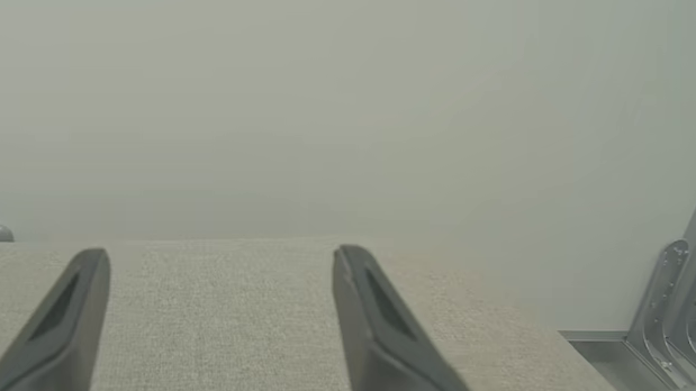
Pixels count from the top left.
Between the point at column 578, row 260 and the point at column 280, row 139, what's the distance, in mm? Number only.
471
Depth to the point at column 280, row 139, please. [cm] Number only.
72
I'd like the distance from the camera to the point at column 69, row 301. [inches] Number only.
3
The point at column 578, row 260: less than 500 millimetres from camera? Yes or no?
no
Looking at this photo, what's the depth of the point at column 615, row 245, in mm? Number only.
887
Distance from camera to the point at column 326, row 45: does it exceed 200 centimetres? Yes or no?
no
